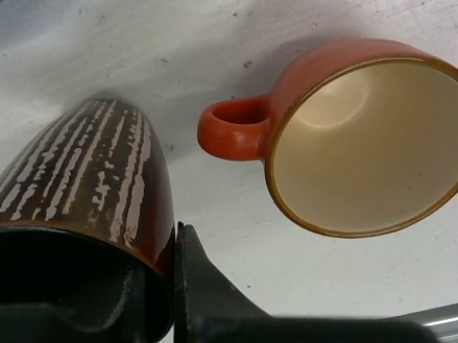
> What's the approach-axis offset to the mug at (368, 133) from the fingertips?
4.1 cm
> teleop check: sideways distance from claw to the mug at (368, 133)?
8.1 cm right
